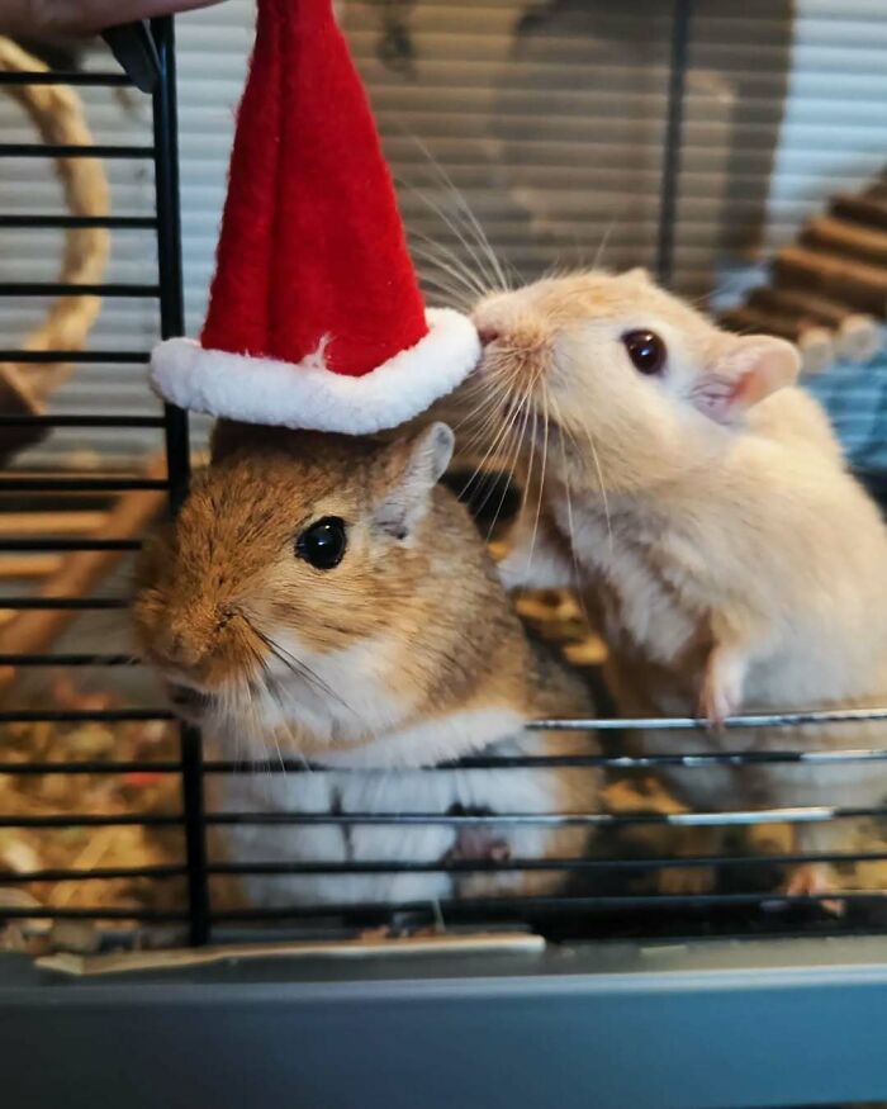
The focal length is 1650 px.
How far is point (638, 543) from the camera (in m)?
0.262
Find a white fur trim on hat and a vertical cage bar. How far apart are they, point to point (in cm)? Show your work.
White fur trim on hat: at (318, 384), depth ≈ 21.4 cm
Vertical cage bar: at (178, 436), depth ≈ 23.4 cm
Difference across the image ≈ 2.2 cm
Depth difference = 23.4 - 21.4 = 2.0 cm
Distance = √(difference across the image² + depth difference²) = √(2.2² + 2.0²) = 3.0 cm
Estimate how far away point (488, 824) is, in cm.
25.8
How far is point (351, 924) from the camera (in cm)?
26.3
